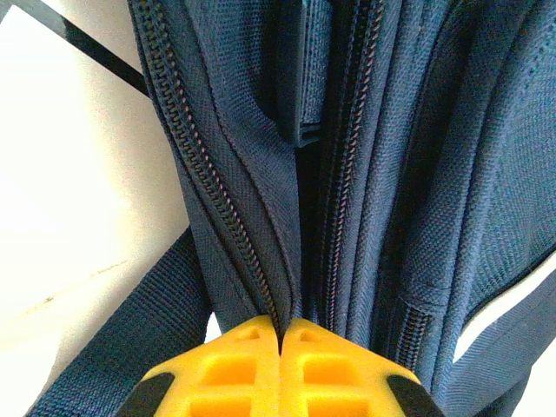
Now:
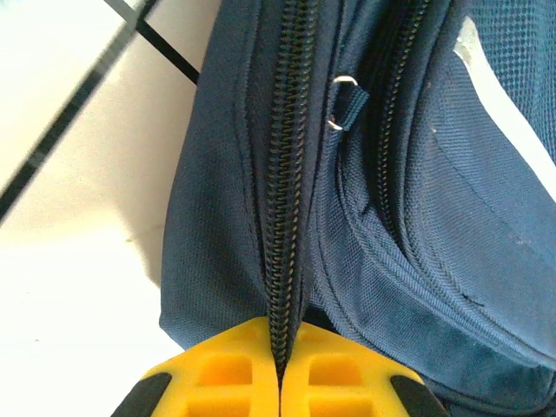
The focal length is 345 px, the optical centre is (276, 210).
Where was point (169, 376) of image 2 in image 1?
on the gripper
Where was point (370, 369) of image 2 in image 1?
on the gripper
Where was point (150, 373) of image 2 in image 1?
on the gripper
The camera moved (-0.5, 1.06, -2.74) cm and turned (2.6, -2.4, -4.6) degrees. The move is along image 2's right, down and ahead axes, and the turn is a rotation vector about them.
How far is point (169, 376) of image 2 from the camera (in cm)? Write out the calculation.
Match in image 1: it moves with the camera, so can't triangulate
Depth ≈ 6.3 cm
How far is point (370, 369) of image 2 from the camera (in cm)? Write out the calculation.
Match in image 1: it moves with the camera, so can't triangulate
Depth ≈ 6.6 cm
